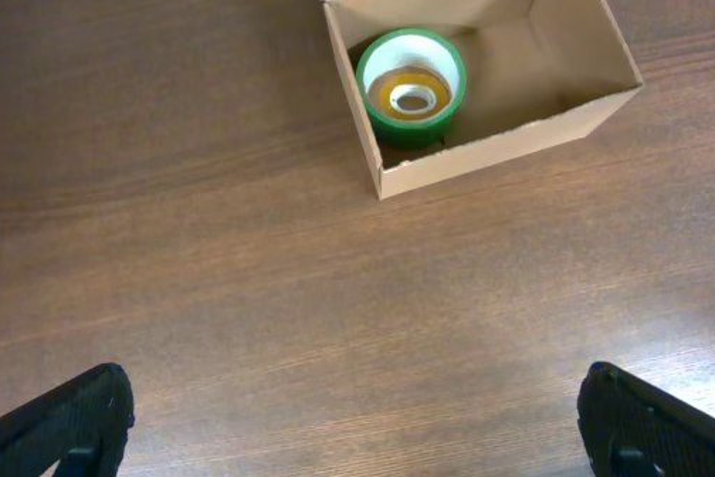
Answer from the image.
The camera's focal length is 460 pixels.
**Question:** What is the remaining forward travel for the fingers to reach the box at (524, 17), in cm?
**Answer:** Around 40.9 cm to go.

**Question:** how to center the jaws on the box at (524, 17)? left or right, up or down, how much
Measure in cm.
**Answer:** Shift 15.6 cm right and 5.5 cm up.

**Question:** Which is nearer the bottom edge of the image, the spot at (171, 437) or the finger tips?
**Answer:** The spot at (171, 437) is nearer the bottom of the image than the finger tips.

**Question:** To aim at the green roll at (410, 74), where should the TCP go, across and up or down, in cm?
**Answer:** Go 4.4 cm right and 1.0 cm up.

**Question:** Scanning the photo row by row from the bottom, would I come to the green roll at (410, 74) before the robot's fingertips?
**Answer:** No.

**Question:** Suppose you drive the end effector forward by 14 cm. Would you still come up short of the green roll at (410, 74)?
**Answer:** yes

